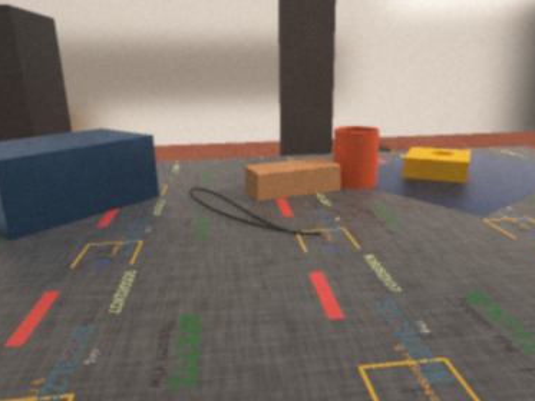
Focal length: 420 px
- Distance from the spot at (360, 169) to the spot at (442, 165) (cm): 15 cm
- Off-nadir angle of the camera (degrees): 72 degrees
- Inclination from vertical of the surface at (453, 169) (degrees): 0 degrees
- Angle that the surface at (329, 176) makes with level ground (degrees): 90 degrees
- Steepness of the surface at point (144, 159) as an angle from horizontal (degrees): 90 degrees
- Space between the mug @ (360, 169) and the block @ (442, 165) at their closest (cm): 6 cm
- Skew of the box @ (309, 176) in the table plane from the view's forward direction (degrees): 70 degrees
